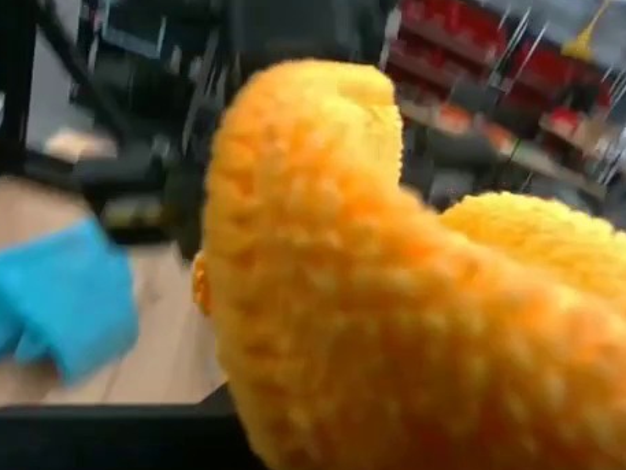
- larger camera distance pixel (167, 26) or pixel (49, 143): pixel (167, 26)
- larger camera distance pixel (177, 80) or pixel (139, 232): pixel (177, 80)
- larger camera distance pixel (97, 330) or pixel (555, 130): pixel (555, 130)
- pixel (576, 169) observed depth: 3.42m
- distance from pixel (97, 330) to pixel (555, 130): 4.02m
